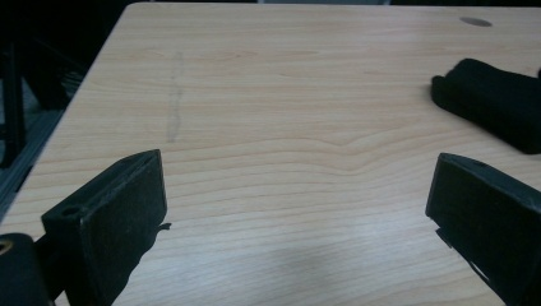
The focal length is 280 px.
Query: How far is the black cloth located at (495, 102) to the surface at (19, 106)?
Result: 58.9 inches.
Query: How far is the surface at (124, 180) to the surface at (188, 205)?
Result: 3.5 inches.
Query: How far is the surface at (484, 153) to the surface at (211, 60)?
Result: 10.1 inches.
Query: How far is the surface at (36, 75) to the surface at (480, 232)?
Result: 63.1 inches.
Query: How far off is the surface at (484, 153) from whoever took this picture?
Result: 8.1 inches.
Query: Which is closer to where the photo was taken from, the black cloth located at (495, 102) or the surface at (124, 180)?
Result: The surface at (124, 180).
